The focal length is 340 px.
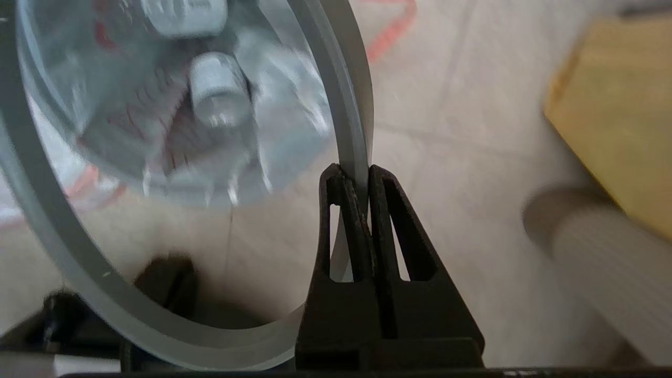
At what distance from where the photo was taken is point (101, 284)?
0.215 meters

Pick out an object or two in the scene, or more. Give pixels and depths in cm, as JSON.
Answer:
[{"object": "yellow bag", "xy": [619, 104], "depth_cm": 43.3}]

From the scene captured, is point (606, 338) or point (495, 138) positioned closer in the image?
point (495, 138)

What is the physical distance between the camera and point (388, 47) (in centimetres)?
51.4

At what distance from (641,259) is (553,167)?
22.4 cm

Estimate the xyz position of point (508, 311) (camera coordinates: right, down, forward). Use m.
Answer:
(0.364, 0.259, 0.723)

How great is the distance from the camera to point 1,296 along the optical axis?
2.179ft

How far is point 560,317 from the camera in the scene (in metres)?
0.733

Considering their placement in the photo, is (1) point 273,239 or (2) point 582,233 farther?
(1) point 273,239

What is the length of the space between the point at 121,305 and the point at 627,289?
53.9 centimetres

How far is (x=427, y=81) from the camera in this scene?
536mm

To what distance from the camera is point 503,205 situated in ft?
2.073

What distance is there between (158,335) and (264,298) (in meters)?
0.507

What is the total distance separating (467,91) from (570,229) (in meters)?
0.266

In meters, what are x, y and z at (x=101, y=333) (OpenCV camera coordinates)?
(-0.307, 0.184, 0.432)

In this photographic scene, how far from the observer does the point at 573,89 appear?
49.1 centimetres

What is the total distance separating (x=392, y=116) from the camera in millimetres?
559
